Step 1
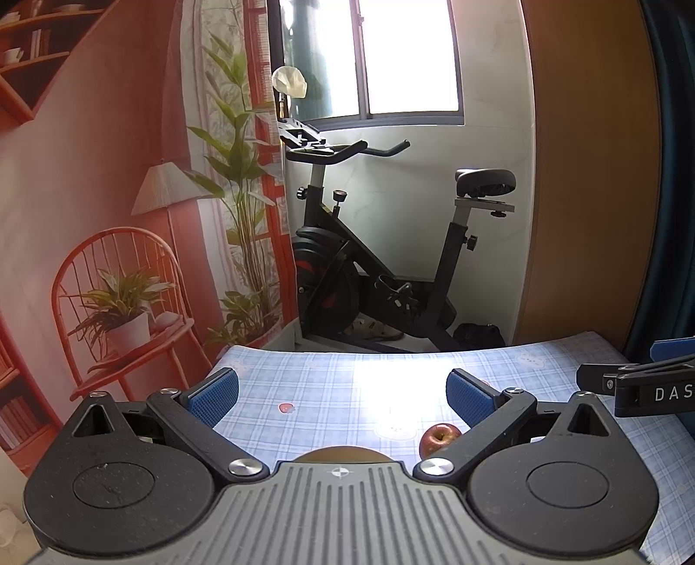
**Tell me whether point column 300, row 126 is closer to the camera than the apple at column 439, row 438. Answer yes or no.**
no

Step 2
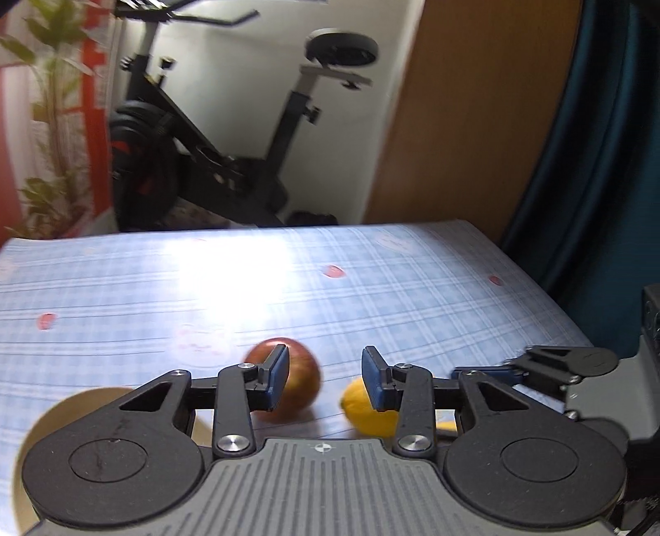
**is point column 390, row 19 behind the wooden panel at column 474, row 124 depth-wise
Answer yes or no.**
yes

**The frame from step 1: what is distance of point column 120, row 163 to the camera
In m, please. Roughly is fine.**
about 0.58 m

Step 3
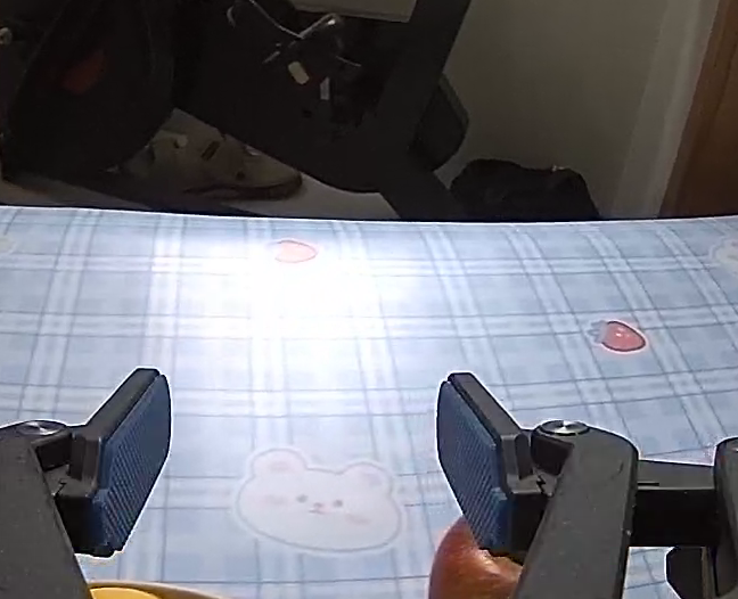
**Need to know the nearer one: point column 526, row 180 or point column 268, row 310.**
point column 268, row 310

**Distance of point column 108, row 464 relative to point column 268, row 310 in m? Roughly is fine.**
about 0.30 m

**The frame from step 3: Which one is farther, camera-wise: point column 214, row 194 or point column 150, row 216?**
point column 214, row 194

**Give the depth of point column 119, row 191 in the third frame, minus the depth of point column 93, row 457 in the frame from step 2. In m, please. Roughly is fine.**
1.16 m

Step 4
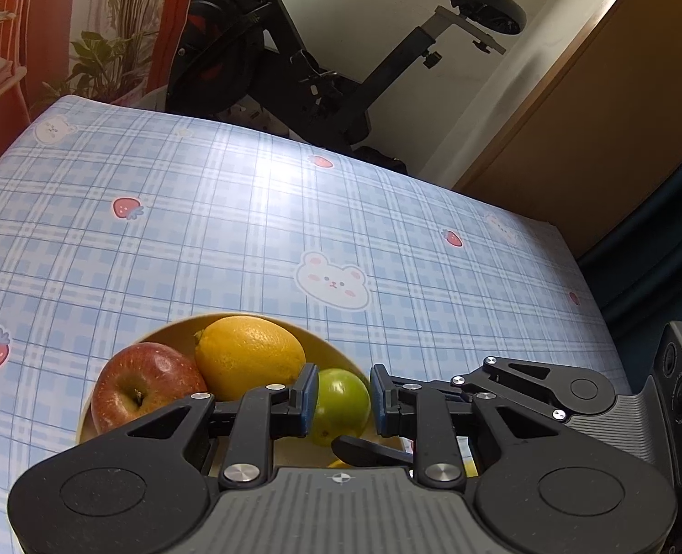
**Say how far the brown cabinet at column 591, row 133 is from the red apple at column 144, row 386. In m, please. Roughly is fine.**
about 0.67 m

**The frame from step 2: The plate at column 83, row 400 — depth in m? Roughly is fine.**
about 0.15 m

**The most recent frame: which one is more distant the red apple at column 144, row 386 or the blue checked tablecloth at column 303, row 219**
the blue checked tablecloth

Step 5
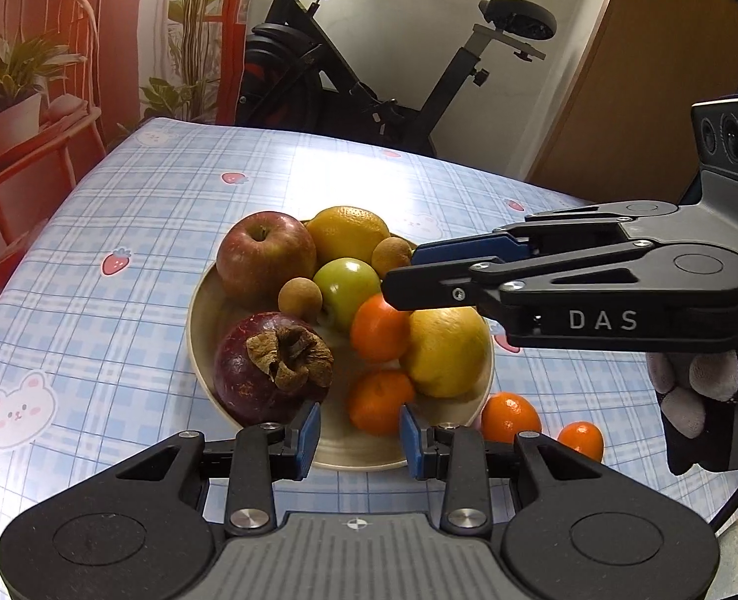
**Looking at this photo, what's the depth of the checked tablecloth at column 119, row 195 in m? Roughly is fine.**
about 0.29 m

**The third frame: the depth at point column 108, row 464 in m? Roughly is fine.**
about 0.10 m

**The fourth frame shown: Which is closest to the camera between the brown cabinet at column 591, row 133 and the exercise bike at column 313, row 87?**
the brown cabinet

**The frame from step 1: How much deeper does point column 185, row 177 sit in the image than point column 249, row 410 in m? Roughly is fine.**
about 0.26 m

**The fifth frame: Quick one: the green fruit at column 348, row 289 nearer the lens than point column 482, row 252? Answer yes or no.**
no

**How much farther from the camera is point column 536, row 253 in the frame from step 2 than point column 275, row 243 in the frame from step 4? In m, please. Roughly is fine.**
0.25 m

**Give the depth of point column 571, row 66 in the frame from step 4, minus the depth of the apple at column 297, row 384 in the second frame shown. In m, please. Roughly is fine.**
0.18 m

